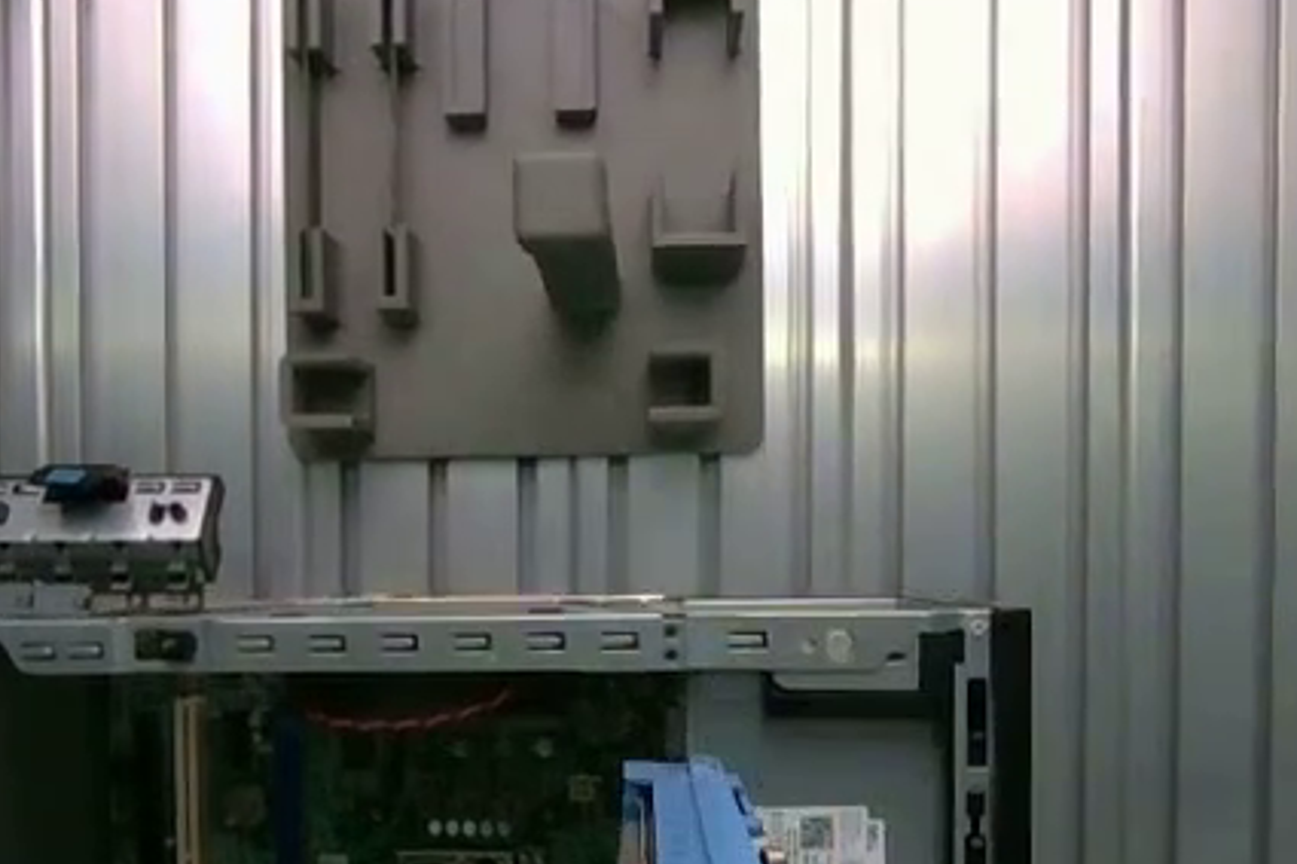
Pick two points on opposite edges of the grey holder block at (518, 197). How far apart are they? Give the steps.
Physical span ≈ 20.2 cm
Edges: (287, 201), (757, 193)
Span in pixels = √((757 - 287)² + (201 - 193)²) = 470 px
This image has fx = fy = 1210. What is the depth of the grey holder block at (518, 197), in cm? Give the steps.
Distance = focal length · physical span / span in pixels = 1210 · 20.2 / 470 = 52.0 cm
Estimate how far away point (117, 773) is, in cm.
52.4
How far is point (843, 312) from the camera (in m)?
0.522
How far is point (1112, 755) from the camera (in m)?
0.520
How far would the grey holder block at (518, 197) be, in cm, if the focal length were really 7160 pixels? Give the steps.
Distance = focal length · physical span / span in pixels = 7160 · 20.2 / 470 = 307.7 cm
